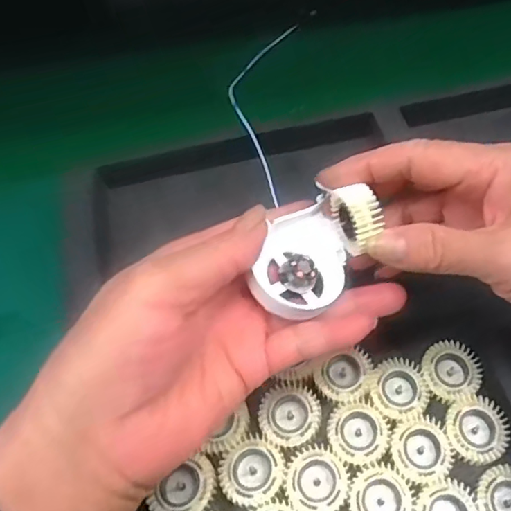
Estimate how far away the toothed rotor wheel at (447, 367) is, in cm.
29.5
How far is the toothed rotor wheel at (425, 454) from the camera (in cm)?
26.9
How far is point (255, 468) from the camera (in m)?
0.257
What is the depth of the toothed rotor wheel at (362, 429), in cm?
27.4
